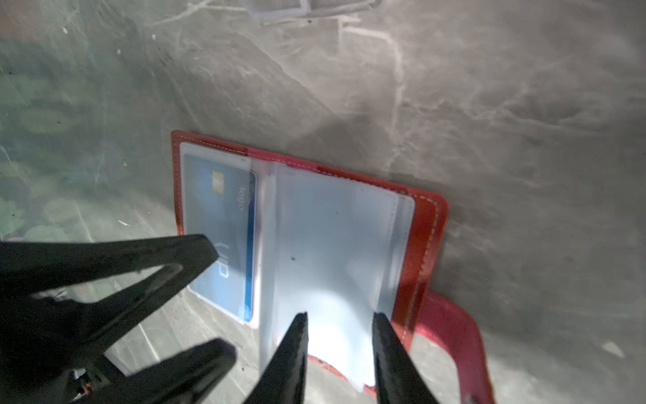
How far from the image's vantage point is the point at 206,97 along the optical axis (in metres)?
0.130

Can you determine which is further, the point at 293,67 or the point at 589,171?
the point at 293,67

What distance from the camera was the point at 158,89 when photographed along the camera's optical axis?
14.5 centimetres

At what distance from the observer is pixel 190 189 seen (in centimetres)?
14.7

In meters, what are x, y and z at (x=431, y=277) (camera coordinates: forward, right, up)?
(0.099, 0.041, -0.033)

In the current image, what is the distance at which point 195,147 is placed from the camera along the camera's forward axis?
0.139 m

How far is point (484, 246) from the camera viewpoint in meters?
0.088

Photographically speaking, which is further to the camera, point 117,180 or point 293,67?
point 117,180

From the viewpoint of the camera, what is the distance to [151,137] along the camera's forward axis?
0.158 meters

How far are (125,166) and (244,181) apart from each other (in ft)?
0.408

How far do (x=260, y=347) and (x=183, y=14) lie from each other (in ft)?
0.638

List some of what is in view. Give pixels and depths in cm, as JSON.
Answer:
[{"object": "card holder", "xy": [425, 227], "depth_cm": 9.5}]

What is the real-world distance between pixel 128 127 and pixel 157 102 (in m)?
0.041

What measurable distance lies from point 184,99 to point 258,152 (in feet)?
0.207

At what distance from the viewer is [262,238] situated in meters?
0.130

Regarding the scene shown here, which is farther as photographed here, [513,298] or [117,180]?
[117,180]

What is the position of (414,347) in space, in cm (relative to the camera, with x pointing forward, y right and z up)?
(10.8, 3.6, -6.8)

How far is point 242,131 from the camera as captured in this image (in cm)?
12.5
